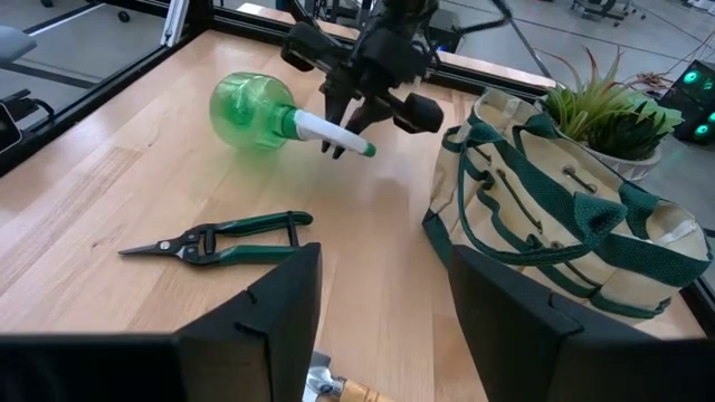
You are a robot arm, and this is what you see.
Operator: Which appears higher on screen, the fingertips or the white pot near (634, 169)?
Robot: the white pot near (634, 169)
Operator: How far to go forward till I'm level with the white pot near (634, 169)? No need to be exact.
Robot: approximately 23cm
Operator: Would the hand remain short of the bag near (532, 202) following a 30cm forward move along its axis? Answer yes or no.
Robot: no
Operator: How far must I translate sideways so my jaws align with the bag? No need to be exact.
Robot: right by 10cm
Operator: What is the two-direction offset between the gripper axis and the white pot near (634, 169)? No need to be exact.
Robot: right by 25cm, down by 4cm
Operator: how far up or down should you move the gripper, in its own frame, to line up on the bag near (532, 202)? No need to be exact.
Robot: down by 3cm
